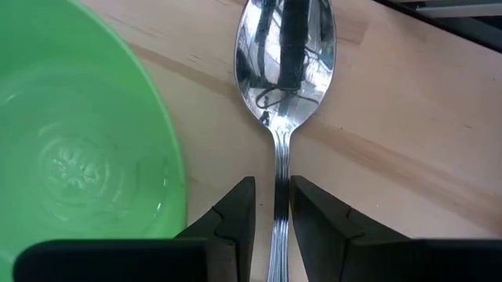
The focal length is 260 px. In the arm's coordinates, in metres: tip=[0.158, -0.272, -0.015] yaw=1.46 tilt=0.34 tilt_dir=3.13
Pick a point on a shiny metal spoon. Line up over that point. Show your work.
Shiny metal spoon: at (283, 70)
Spot straight below the gripper: (276, 187)
Gap right in the picture ≈ 0.003 m
Gap up in the picture ≈ 0.048 m
Picture right, in the arm's axes = (cos(yaw), sin(yaw)) = (cos(1.46), sin(1.46)) = (0.111, 0.994)
Picture up, in the arm's axes = (-sin(yaw), cos(yaw)) = (-0.994, 0.111)
Move = gap right × picture right + gap up × picture up = 0.003 × (0.111, 0.994) + 0.048 × (-0.994, 0.111) = (-0.047, 0.008) m
New position = tip + move = (0.158, -0.272) + (-0.047, 0.008) = (0.111, -0.264) m
Distance to move = √((-0.047)² + 0.008²) = 0.048 m
Lined up already (within 0.02 m)? 0.048 ≥ 0.02, so no
